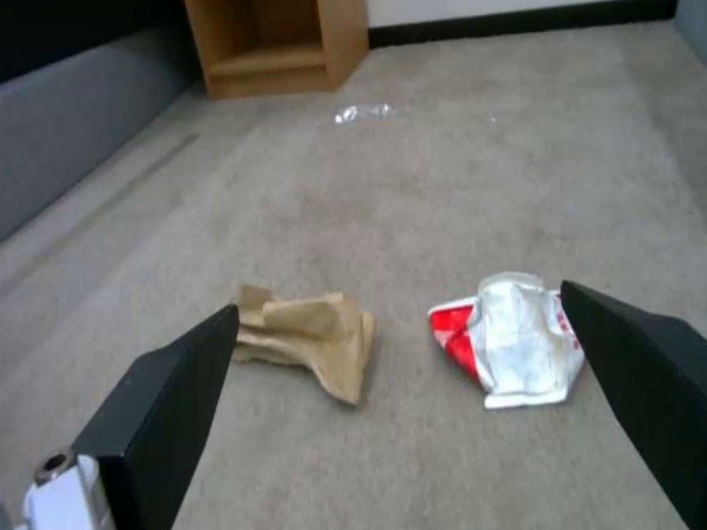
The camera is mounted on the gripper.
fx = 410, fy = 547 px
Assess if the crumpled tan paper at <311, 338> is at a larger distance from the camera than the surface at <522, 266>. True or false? False
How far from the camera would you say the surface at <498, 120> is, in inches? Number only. 29.8
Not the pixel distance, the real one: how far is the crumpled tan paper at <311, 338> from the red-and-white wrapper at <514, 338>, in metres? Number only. 0.186
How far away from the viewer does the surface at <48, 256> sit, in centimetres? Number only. 69.5
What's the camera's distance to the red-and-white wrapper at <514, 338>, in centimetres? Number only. 34.9
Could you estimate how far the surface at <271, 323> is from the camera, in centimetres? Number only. 40.3
